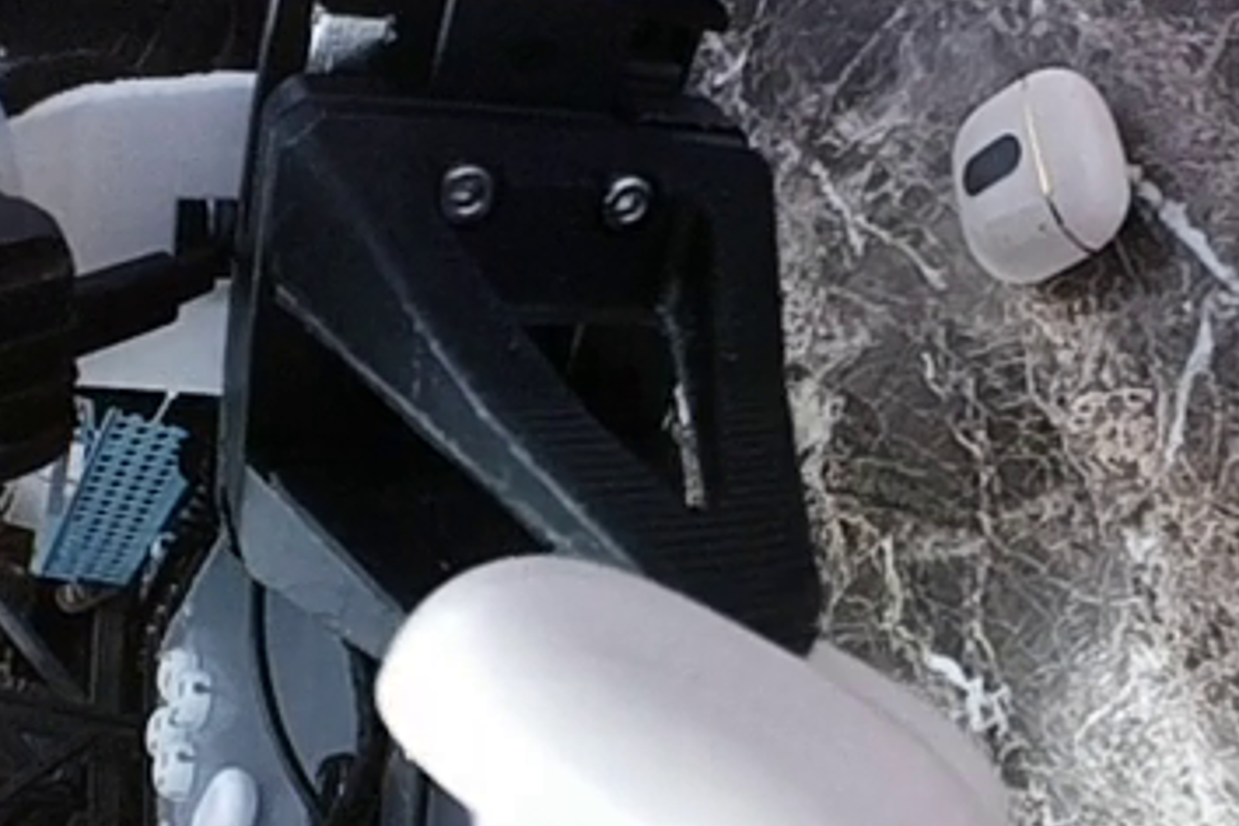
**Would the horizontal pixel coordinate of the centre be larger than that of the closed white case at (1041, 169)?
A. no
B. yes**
A

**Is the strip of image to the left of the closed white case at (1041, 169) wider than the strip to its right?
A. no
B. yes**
B

